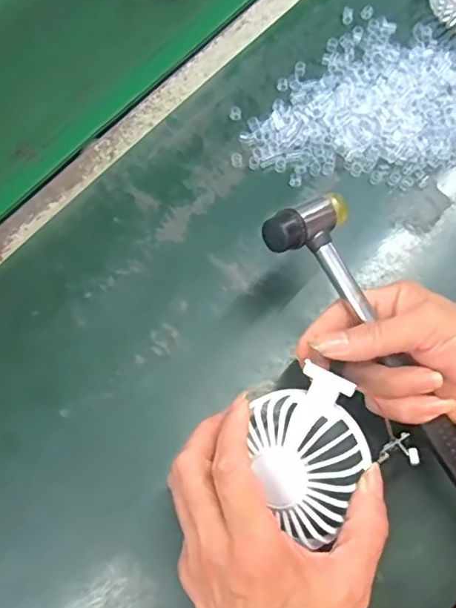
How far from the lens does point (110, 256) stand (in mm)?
404

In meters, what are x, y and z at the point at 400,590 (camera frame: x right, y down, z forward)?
(0.106, 0.177, 0.325)

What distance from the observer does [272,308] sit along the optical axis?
15.48 inches

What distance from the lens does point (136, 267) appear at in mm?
401

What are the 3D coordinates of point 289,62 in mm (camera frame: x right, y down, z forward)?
(53, -206, 464)

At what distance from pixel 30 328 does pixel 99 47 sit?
275 millimetres

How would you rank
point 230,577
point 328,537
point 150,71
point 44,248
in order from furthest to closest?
1. point 150,71
2. point 44,248
3. point 328,537
4. point 230,577

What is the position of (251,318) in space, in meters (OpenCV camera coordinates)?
(0.017, 0.011, 0.390)

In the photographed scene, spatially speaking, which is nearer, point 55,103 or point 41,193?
point 41,193

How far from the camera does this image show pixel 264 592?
24.3 cm

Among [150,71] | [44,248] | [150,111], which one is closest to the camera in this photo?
[44,248]

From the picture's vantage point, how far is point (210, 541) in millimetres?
263

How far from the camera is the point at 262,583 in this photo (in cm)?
24.3

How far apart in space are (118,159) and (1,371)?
18.5cm

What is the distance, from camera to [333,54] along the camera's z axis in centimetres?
46.2

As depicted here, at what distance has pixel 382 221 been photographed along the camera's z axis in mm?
414

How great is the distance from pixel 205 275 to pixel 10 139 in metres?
0.221

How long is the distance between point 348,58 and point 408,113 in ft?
0.255

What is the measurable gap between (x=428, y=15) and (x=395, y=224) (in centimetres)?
20.8

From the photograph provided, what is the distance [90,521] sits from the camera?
34.3 cm

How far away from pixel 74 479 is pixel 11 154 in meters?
0.284

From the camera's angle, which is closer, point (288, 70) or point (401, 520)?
point (401, 520)

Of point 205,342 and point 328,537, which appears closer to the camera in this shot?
point 328,537
